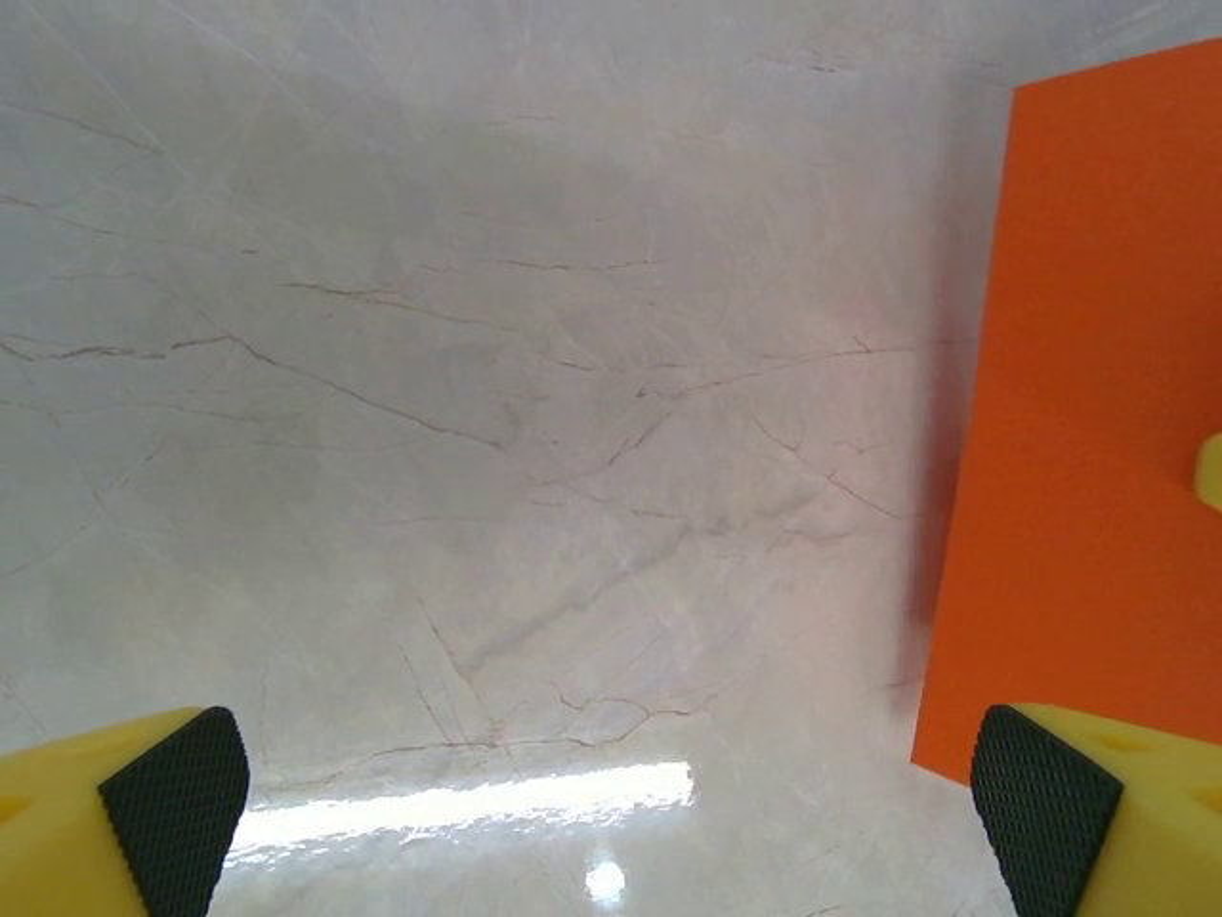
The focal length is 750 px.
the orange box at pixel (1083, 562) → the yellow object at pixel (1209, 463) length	0.036 metres
